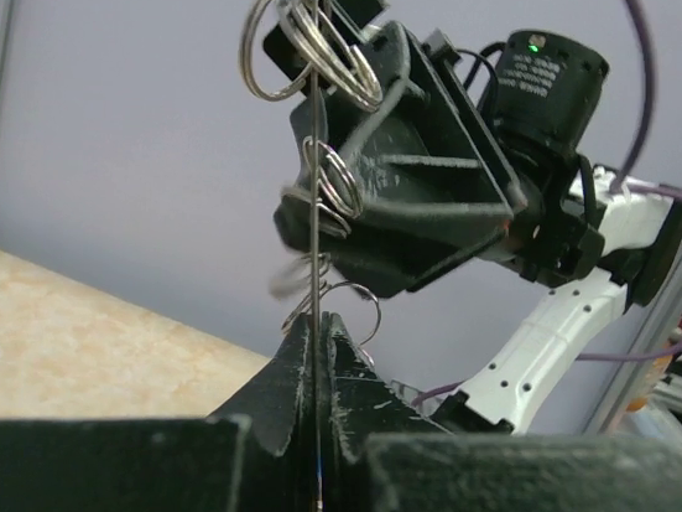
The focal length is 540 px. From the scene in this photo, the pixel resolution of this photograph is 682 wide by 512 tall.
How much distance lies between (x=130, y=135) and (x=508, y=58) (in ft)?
2.076

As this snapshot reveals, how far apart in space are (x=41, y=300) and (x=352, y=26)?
62.6cm

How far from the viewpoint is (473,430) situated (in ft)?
1.520

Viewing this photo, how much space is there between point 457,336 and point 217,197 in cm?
40.8

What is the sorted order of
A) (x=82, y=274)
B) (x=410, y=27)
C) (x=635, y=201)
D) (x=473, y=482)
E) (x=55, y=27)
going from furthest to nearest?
(x=82, y=274) → (x=55, y=27) → (x=410, y=27) → (x=635, y=201) → (x=473, y=482)

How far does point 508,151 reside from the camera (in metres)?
0.289

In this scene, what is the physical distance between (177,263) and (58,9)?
0.400 m

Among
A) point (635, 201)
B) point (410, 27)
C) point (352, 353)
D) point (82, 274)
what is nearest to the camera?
point (352, 353)

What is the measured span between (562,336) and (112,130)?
662 mm

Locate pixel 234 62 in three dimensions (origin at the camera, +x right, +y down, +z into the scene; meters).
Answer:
(-0.147, -0.266, 0.730)

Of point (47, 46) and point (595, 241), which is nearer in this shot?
point (595, 241)

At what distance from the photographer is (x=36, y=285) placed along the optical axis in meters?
0.727

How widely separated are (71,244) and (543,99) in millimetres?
768

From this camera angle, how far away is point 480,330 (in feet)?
2.591

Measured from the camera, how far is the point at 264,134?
749mm

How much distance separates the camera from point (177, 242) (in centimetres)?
80.2

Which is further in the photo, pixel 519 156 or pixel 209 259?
pixel 209 259

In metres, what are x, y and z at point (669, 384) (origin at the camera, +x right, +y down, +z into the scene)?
(0.755, 0.297, 1.253)

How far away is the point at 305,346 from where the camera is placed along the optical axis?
0.382 ft

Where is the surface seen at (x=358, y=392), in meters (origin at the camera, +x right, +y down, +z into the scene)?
(0.003, 0.023, 0.090)

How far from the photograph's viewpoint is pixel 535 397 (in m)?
0.477

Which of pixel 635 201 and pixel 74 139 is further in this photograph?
pixel 74 139

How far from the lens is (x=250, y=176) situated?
765mm
